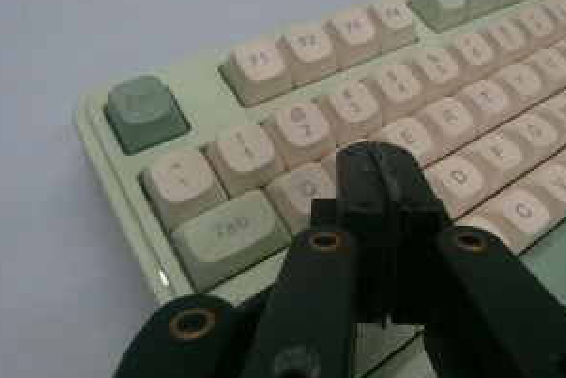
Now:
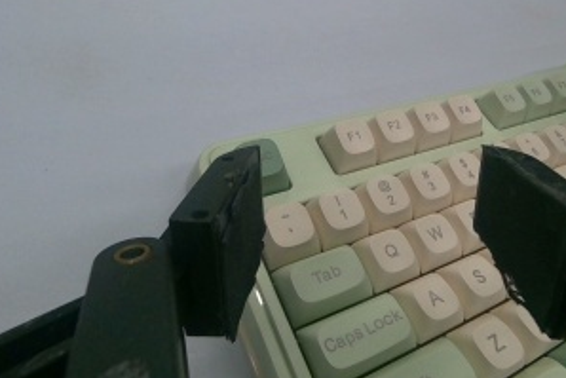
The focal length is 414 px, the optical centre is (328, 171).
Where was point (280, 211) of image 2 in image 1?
[169, 161]
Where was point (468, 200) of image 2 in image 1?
[400, 118]
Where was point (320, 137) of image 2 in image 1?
[222, 66]
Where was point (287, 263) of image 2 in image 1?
[185, 219]
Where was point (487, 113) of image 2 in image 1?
[421, 14]
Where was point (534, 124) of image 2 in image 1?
[477, 22]
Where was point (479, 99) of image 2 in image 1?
out of view
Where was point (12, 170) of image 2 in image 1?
out of view
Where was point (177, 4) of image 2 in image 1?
out of view
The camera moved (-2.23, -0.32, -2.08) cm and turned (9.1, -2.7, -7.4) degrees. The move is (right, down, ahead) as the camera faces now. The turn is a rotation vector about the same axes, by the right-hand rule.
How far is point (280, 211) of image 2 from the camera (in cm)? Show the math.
In image 1: (169, 161)
Lens distortion: small
With the camera's turn undone = (169, 161) rotated by (-9.1, 2.7, 7.4) degrees = (189, 208)
Parallax in x = 189 - 280 = -91 px
Pixels from centre = 189 - 328 = -139 px
Depth = (focal length * move right - pixels from centre * move ahead) / parallax = (414 * (-2.23) - (-139) * (-2.08)) / (-91) = (-923.22 - 289.12) / (-91) = -1212.34 / (-91) = 13.3 cm
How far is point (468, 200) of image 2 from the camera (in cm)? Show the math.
In image 1: (400, 118)
Lens distortion: small
With the camera's turn undone = (400, 118) rotated by (-9.1, 2.7, 7.4) degrees = (422, 195)
Parallax in x = 422 - 468 = -46 px
Pixels from centre = 422 - 328 = 94 px
Depth = (focal length * move right - pixels from centre * move ahead) / parallax = (414 * (-2.23) - 94 * (-2.08)) / (-46) = (-923.22 - (-195.52)) / (-46) = -727.7 / (-46) = 15.8 cm
